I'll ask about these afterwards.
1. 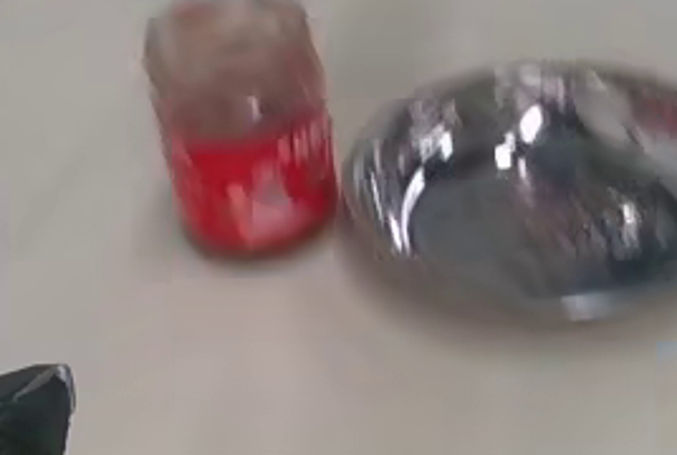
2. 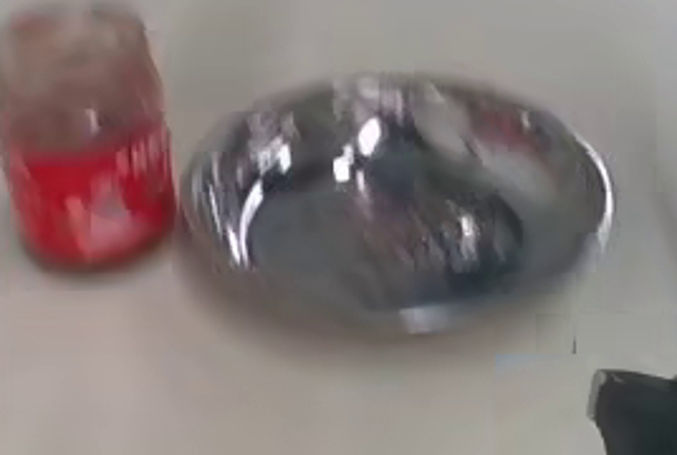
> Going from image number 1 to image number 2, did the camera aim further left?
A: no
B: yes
A: no
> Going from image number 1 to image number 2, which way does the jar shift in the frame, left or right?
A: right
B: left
B: left
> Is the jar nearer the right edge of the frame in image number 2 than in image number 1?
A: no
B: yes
A: no
